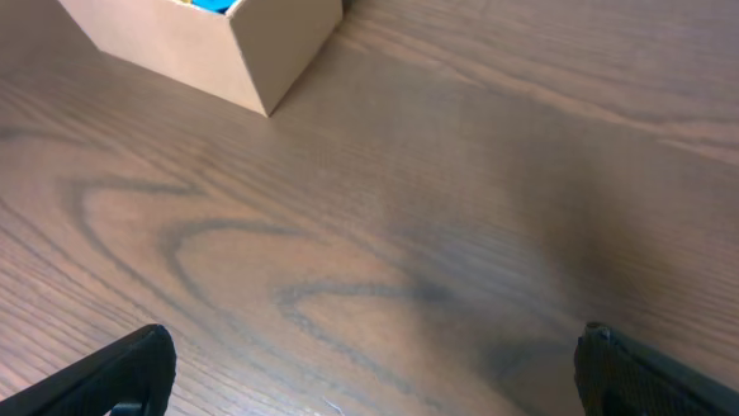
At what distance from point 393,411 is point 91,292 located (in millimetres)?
218

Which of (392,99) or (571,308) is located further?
(392,99)

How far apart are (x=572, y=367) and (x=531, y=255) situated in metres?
0.073

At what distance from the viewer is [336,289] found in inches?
10.90

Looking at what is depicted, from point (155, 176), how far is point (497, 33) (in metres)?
0.320

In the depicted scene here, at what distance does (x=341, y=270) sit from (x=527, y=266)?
127 millimetres

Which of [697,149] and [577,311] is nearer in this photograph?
[577,311]

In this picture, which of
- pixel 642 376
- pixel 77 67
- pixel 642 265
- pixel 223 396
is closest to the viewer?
pixel 642 376

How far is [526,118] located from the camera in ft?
1.086

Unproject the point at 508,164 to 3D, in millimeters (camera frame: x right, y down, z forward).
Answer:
(107, -34, 313)

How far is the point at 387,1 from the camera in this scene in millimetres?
398

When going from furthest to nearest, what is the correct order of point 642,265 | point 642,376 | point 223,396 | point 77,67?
point 77,67, point 642,265, point 223,396, point 642,376

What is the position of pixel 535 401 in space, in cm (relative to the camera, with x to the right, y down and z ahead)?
(9.9, 11.5, 24.2)

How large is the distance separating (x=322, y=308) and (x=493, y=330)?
11.1cm

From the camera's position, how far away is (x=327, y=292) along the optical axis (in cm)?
27.6

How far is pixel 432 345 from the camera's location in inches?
10.19

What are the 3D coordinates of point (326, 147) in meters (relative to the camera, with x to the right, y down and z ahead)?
(-0.034, -0.048, 0.326)

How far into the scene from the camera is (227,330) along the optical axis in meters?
0.268

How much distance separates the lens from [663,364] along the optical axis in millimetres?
71

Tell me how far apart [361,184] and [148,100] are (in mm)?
204

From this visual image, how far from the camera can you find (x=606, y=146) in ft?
1.039

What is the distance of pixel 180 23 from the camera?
0.276 m

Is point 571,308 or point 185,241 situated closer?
point 571,308
